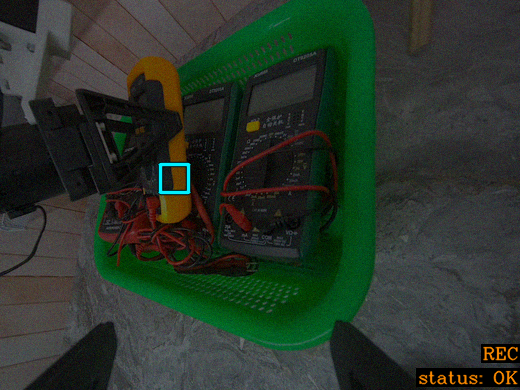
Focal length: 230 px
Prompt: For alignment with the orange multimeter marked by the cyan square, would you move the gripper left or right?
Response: Left.

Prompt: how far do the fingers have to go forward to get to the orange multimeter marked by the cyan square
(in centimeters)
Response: Approximately 13.8 cm.

